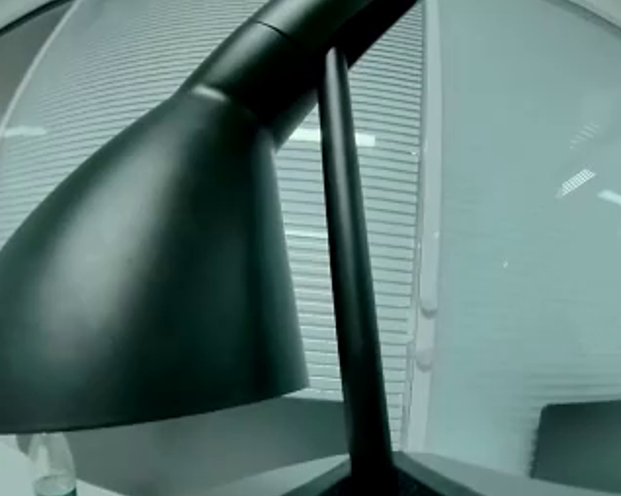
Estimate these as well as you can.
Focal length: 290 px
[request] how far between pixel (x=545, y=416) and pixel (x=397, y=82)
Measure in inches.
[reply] 29.9 in.
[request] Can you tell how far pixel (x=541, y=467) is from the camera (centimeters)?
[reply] 33.2 cm.
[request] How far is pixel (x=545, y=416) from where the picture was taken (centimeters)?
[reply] 36.2 cm.
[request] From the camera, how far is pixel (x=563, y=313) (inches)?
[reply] 17.8 in.
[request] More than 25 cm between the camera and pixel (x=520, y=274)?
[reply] Yes.
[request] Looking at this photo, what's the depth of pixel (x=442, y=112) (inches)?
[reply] 23.6 in.
